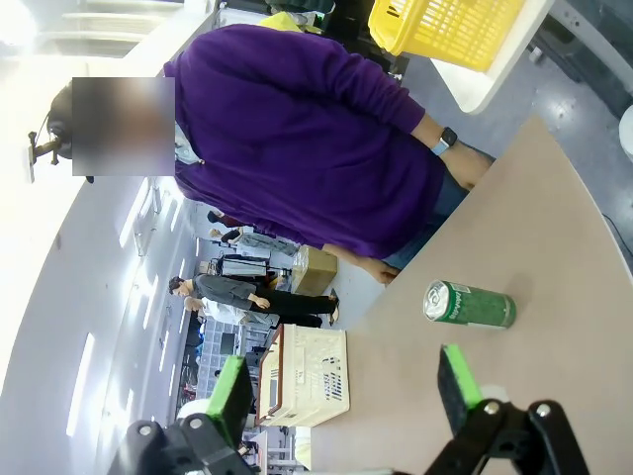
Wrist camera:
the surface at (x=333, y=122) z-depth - 64 centimeters
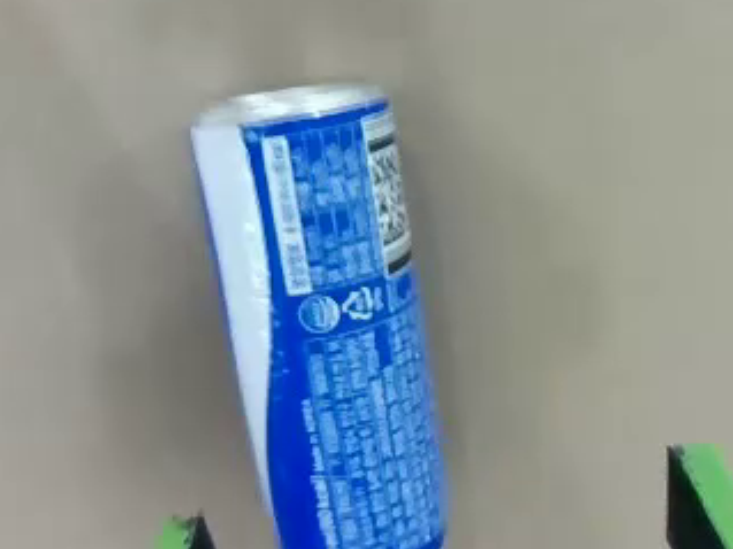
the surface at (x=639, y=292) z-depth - 26 centimeters
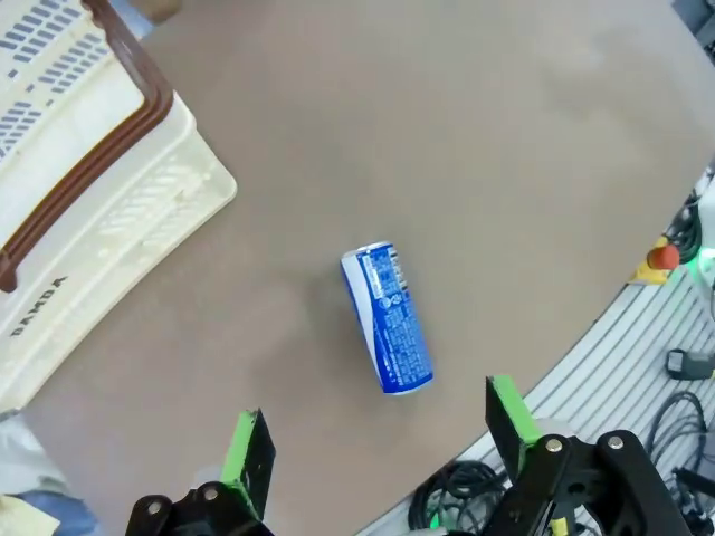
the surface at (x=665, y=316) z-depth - 55 centimeters
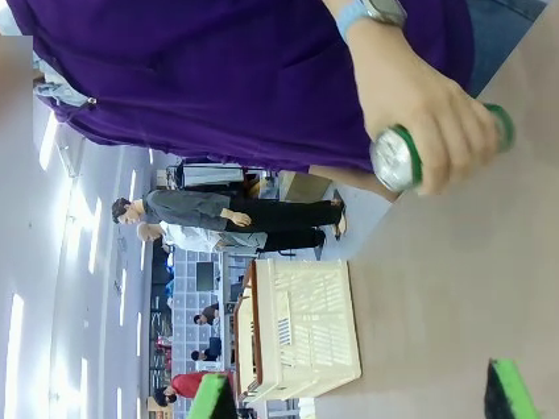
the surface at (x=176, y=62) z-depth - 57 centimeters
